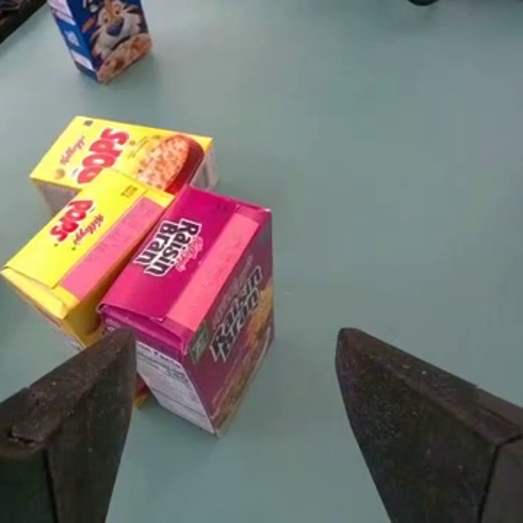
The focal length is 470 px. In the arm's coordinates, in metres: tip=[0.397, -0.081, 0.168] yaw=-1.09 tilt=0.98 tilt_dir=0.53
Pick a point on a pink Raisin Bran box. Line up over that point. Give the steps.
Pink Raisin Bran box: pixel (192, 291)
Where the gripper would land: (243, 494)
Gap right in the image ≈ -0.015 m
Gap up in the image ≈ 0.049 m
Image right, in the arm's axes = (cos(yaw), sin(yaw)) = (cos(-1.09), sin(-1.09)) = (0.462, -0.887)
Image up, in the arm's axes = (-sin(yaw), cos(yaw)) = (0.887, 0.462)
Move = gap right × image right + gap up × image up = -0.015 × (0.462, -0.887) + 0.049 × (0.887, 0.462) = (0.037, 0.036) m
Target = tip + move = (0.397, -0.081) + (0.037, 0.036) = (0.434, -0.045) m
Distance to move = √(0.037² + 0.036²) = 0.052 m
Lined up to begin with (within 0.02 m)? 0.052 ≥ 0.02, so no
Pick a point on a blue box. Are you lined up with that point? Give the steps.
Blue box: pixel (100, 23)
Where the gripper would land: (243, 494)
Gap right in the image ≈ -0.106 m
Gap up in the image ≈ 0.386 m
Image right, in the arm's axes = (cos(yaw), sin(yaw)) = (cos(-1.09), sin(-1.09)) = (0.462, -0.887)
Image up, in the arm's axes = (-sin(yaw), cos(yaw)) = (0.887, 0.462)
Move = gap right × image right + gap up × image up = -0.106 × (0.462, -0.887) + 0.386 × (0.887, 0.462) = (0.293, 0.272) m
Target = tip + move = (0.397, -0.081) + (0.293, 0.272) = (0.690, 0.191) m
Distance to move = √(0.293² + 0.272²) = 0.400 m
Lined up (within 0.02 m)? 0.400 ≥ 0.02, so no
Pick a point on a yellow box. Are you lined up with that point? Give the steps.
Yellow box: pixel (163, 157)
Where the gripper would land: (243, 494)
Gap right in the image ≈ -0.043 m
Gap up in the image ≈ 0.212 m
Image right, in the arm's axes = (cos(yaw), sin(yaw)) = (cos(-1.09), sin(-1.09)) = (0.462, -0.887)
Image up, in the arm's axes = (-sin(yaw), cos(yaw)) = (0.887, 0.462)
Move = gap right × image right + gap up × image up = -0.043 × (0.462, -0.887) + 0.212 × (0.887, 0.462) = (0.168, 0.136) m
Target = tip + move = (0.397, -0.081) + (0.168, 0.136) = (0.565, 0.055) m
Distance to move = √(0.168² + 0.136²) = 0.216 m
Lined up (within 0.02 m)? 0.216 ≥ 0.02, so no
